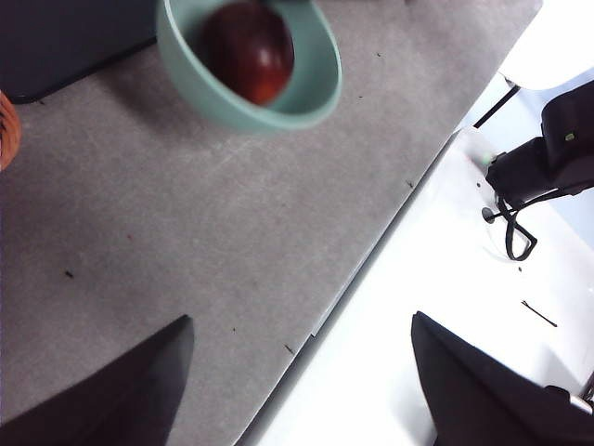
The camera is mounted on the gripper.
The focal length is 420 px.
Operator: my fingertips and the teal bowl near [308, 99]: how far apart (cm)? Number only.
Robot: 22.4
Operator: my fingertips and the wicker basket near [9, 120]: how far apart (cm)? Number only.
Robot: 20.2
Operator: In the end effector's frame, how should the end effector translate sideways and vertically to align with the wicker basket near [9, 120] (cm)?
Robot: left by 15.5 / up by 4.4
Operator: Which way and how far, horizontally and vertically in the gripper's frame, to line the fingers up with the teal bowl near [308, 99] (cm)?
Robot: right by 0.2 / up by 4.8
